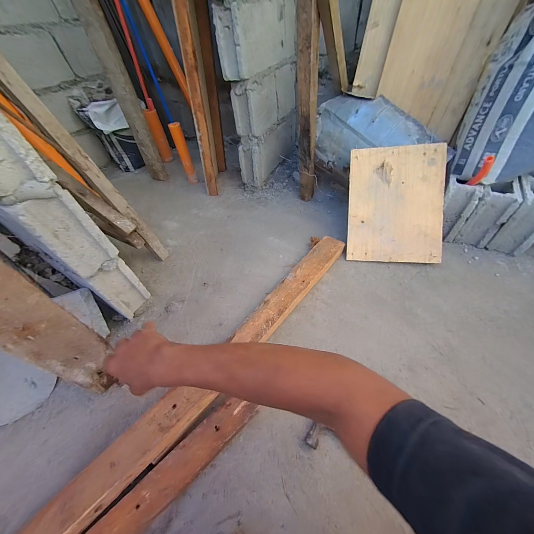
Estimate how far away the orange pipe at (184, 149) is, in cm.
121.4
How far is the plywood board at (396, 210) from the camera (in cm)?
78.3
